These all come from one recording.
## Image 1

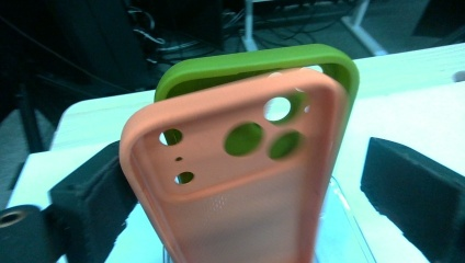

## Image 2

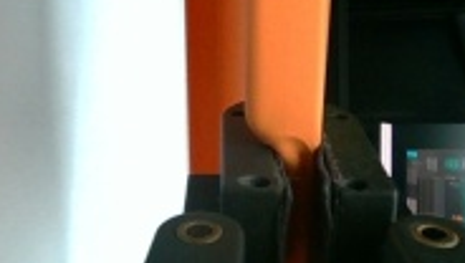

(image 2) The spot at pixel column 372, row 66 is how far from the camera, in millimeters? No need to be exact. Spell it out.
One thousand four hundred seventy-four millimetres.
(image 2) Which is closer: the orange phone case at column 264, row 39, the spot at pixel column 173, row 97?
The orange phone case at column 264, row 39.
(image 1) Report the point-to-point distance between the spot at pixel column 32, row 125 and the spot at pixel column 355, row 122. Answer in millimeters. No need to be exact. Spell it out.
One thousand eighty-two millimetres.
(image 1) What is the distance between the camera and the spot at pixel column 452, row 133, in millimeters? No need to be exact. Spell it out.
Two hundred forty-two millimetres.
